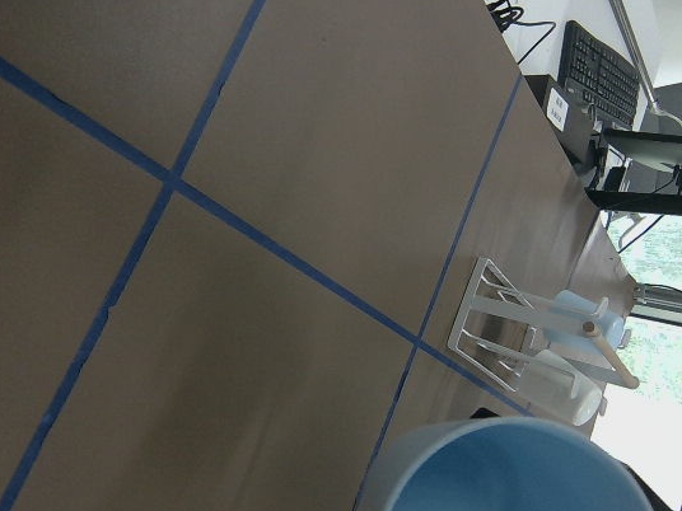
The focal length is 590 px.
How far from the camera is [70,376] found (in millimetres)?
402

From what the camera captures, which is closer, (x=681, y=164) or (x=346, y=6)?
(x=346, y=6)

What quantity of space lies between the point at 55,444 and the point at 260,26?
34.7 cm

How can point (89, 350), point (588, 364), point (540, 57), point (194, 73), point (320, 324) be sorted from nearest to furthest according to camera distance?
point (89, 350) < point (194, 73) < point (320, 324) < point (588, 364) < point (540, 57)

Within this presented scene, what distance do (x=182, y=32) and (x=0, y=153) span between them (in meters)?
0.153

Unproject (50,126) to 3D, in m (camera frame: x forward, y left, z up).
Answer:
(0.367, 0.181, 0.080)

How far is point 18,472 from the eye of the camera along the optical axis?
385mm

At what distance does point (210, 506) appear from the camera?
513 millimetres

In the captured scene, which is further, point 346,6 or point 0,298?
point 346,6

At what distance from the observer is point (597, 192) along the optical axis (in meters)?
1.236

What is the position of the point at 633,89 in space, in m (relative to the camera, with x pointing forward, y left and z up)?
(1.416, -0.697, 0.397)

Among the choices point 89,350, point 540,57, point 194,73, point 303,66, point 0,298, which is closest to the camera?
point 0,298

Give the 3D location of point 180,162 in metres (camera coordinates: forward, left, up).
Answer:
(0.439, 0.120, 0.069)

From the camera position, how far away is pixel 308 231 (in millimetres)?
552

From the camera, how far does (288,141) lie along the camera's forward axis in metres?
0.516

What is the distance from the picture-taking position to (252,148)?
0.488 metres

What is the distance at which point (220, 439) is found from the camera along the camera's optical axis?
0.510 metres

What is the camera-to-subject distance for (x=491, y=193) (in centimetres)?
80.3

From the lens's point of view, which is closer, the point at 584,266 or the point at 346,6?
the point at 346,6

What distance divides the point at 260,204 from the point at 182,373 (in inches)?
6.01

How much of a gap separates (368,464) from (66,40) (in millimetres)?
530

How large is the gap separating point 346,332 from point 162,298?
0.747ft

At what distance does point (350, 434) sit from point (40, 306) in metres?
0.375
